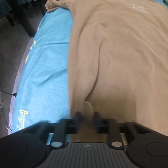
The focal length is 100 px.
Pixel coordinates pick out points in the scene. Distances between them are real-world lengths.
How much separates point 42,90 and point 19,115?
8.2 cm

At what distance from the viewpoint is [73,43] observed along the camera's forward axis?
7.94 inches

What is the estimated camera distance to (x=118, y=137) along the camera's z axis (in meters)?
0.065

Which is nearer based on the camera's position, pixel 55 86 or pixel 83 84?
pixel 83 84

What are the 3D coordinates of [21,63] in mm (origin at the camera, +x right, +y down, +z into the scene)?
(-498, -169, 697)

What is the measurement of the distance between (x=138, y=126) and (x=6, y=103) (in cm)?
98.6

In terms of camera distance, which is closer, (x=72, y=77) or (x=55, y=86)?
(x=72, y=77)

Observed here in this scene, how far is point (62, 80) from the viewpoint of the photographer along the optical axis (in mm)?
212

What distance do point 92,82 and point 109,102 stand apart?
1.78 inches

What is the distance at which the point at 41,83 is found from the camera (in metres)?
0.213

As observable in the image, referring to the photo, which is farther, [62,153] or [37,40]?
[37,40]

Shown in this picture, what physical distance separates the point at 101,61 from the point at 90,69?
28mm

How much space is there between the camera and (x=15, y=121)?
0.193m

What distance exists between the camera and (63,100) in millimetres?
199

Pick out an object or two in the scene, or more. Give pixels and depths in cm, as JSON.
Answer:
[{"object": "tan short-sleeved cotton T-shirt", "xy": [127, 55], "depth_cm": 19.7}]

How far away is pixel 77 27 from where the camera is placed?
0.210 metres

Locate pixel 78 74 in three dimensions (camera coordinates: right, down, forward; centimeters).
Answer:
(-1.0, -1.7, 18.1)

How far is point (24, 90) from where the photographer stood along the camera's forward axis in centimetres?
20.9
